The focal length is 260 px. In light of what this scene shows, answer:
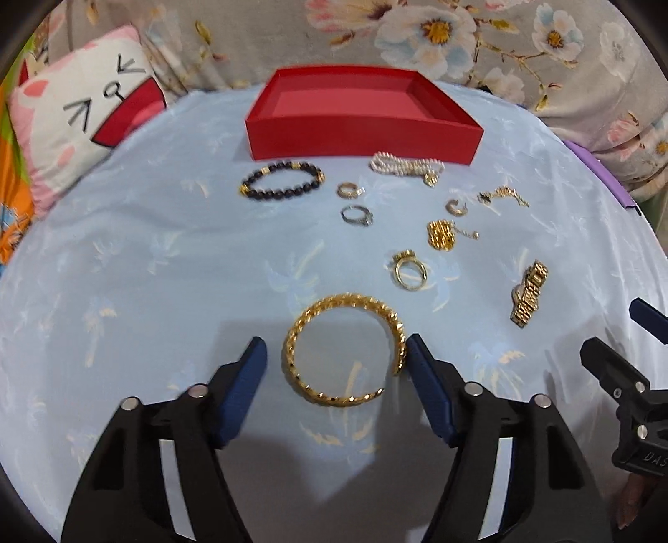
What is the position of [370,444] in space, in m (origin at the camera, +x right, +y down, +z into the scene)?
(0.017, 0.078, 0.096)

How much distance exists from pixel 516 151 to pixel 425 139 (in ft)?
0.682

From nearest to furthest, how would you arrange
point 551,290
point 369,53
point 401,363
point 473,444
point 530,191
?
point 473,444, point 401,363, point 551,290, point 530,191, point 369,53

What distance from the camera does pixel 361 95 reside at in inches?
13.73

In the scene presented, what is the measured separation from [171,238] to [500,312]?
23.8cm

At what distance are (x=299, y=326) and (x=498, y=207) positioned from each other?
206 millimetres

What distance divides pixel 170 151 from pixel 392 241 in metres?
0.316

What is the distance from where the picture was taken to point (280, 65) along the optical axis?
411 millimetres

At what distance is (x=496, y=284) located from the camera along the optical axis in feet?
0.485

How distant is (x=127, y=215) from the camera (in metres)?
0.190

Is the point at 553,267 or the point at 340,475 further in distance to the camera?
the point at 553,267

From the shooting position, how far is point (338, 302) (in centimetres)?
13.9

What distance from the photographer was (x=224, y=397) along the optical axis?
0.071m

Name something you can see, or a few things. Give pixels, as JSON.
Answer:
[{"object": "gold bangle", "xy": [344, 348]}]

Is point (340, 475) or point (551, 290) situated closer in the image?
point (340, 475)

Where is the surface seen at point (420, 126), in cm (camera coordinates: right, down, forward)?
(8.3, -13.9, 20.9)

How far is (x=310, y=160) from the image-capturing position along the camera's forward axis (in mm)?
233

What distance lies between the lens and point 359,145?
22.9cm
